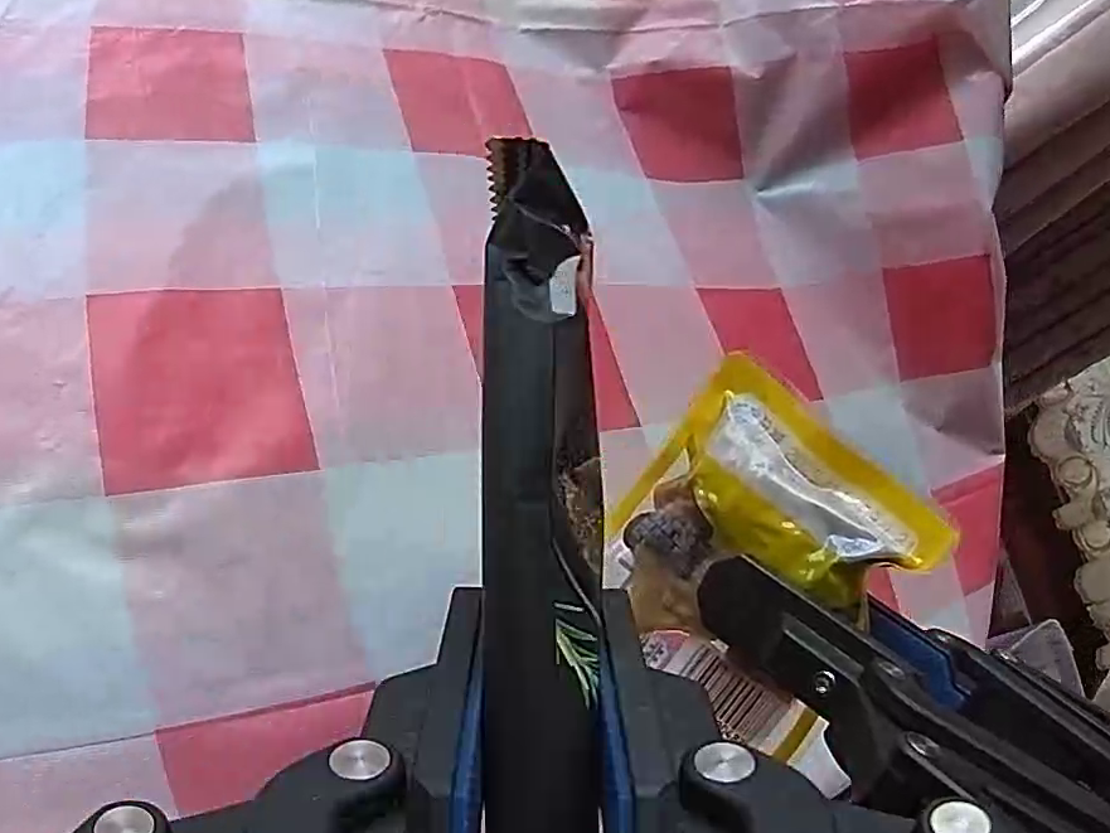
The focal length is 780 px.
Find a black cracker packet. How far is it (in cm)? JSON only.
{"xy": [542, 450], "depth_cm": 10.2}
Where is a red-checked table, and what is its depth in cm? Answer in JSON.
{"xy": [193, 44], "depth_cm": 22.7}
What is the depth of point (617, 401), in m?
0.260
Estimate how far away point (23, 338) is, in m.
0.165
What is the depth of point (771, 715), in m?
0.162
